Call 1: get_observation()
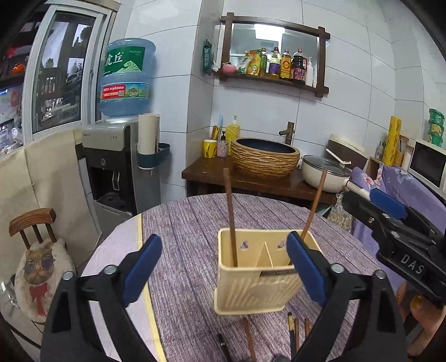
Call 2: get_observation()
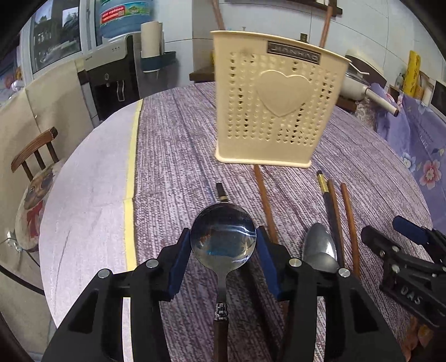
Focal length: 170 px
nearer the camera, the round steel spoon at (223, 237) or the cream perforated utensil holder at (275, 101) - the round steel spoon
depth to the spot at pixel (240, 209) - 4.5 inches
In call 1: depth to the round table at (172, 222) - 18.1 inches
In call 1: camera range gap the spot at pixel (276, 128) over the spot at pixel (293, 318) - 33.1 inches
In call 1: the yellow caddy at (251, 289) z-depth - 7.7 inches
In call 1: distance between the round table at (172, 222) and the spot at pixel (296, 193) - 22.1 inches
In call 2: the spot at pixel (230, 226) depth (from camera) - 4.3 inches
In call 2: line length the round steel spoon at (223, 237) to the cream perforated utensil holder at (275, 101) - 5.3 inches
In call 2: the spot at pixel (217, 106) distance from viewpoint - 6.4 inches
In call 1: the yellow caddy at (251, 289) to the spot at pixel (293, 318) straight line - 5.8 inches
